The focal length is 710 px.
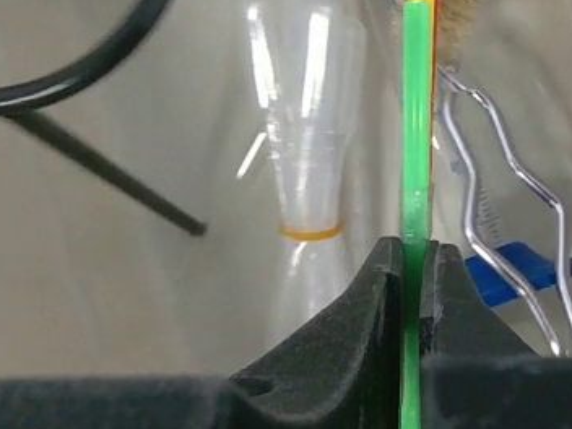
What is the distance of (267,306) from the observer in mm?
270

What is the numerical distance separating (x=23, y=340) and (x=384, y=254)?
0.147m

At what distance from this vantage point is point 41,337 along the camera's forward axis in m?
0.254

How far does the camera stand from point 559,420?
0.104 ft

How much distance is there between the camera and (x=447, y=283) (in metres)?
0.116

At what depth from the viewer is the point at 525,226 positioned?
0.233 meters

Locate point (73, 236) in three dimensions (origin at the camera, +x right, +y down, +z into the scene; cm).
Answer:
(-7.6, 0.7, 28.6)

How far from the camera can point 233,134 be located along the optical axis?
0.274m

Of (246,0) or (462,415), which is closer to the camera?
(462,415)

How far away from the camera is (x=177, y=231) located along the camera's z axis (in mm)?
278

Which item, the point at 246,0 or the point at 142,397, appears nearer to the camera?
the point at 142,397

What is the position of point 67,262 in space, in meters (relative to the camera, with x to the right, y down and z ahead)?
(-0.077, 0.017, 0.282)

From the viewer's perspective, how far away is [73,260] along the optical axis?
0.937ft

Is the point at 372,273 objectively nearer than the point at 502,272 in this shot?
Yes

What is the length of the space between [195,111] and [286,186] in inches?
2.33

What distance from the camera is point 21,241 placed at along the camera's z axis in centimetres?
25.7

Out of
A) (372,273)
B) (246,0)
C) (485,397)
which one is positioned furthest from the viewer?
(246,0)

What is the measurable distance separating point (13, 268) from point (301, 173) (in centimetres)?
9.5

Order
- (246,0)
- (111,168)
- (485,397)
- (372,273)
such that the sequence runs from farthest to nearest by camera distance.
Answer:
(246,0) → (111,168) → (372,273) → (485,397)

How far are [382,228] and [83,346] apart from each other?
4.50 inches

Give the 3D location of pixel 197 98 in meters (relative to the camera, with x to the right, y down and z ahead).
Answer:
(-0.032, -0.044, 0.277)

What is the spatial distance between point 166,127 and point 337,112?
0.075m

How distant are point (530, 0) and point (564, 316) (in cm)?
11.0
